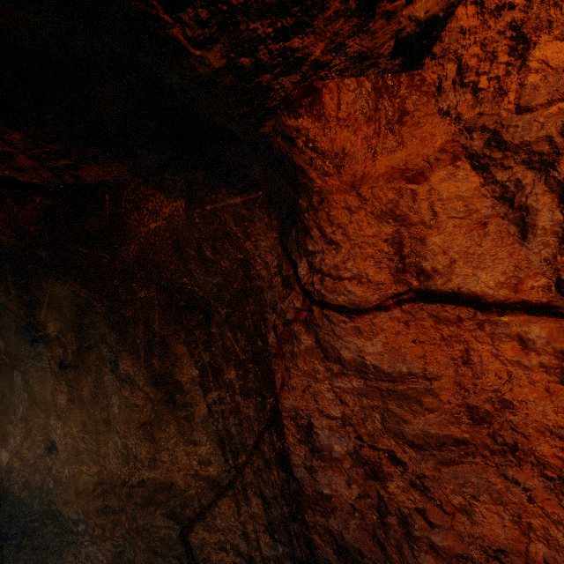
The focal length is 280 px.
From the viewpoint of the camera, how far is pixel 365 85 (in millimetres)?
1360

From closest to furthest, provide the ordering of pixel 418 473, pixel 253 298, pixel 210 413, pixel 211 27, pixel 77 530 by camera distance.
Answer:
1. pixel 211 27
2. pixel 418 473
3. pixel 253 298
4. pixel 210 413
5. pixel 77 530

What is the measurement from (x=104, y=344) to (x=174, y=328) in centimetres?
103

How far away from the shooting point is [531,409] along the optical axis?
1084mm

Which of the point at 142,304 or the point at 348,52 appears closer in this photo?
the point at 348,52

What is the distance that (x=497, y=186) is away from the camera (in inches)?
50.6

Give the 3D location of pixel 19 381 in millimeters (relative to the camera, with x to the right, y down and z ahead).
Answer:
(-4583, 1733, 4930)

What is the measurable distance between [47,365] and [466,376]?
4.66m

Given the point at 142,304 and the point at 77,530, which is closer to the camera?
the point at 142,304

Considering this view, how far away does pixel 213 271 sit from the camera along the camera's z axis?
2.18m

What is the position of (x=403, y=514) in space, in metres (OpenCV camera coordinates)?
(0.57, 1.10, 1.34)

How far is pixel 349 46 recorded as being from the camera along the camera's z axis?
3.99 ft

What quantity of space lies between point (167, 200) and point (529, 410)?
7.41 ft

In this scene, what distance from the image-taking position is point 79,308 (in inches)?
107

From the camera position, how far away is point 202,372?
2.24m

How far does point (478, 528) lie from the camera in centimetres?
117

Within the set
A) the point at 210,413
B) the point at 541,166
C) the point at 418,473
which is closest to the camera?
the point at 541,166

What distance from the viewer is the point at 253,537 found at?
6.48 ft

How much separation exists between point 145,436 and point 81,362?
3.49 feet

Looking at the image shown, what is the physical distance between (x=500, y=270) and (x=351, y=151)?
33.6 inches

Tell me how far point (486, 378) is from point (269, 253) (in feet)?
4.43

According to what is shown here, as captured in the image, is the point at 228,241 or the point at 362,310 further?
the point at 228,241

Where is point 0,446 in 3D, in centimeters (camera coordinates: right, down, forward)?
(-323, 189, 324)
